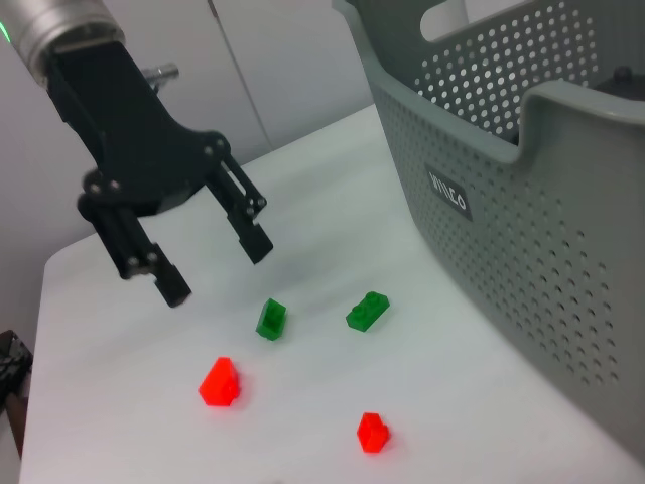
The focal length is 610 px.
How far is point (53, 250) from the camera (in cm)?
78.4
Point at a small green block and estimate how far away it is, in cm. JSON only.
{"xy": [373, 307], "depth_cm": 44.7}
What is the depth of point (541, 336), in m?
0.320
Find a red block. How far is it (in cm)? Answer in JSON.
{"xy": [220, 388], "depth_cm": 42.3}
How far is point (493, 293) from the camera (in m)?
0.356
